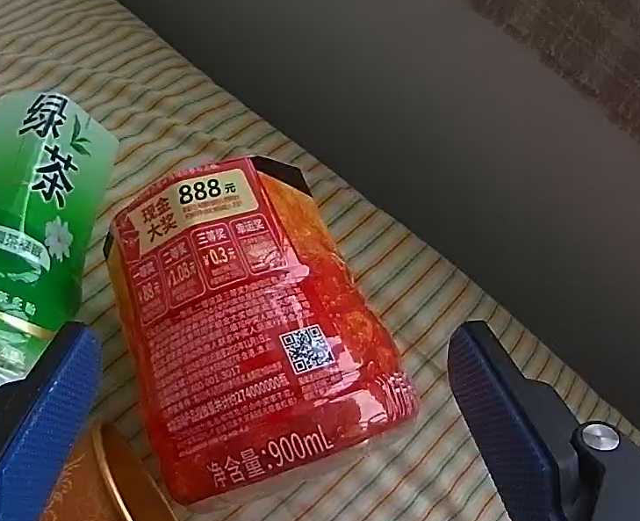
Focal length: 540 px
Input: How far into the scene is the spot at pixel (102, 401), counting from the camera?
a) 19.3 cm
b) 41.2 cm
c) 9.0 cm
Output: a)
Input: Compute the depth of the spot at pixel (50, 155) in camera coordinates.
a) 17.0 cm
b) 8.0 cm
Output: a)
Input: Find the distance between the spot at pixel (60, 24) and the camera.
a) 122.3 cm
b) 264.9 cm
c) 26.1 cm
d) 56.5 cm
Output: c)
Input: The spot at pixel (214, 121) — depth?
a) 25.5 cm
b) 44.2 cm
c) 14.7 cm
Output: a)
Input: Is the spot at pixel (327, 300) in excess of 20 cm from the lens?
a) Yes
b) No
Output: b)
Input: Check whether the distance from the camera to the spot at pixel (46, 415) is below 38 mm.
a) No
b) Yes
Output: a)
